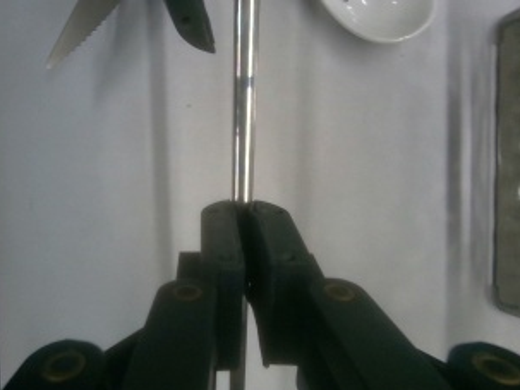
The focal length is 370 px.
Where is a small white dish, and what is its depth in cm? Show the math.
Position in the image: (381, 21)
Endpoints: (338, 21), (429, 21)
Size in the image = 429 - 338 = 91 px
Real size ≈ 4.0 cm
Depth = focal length × real size / size in the image = 370 × 4.0 / 91 = 16.3 cm
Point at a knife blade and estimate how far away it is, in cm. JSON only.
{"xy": [79, 19], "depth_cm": 14.6}
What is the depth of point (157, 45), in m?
0.172
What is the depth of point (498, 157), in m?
0.184
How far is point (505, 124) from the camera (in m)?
0.180
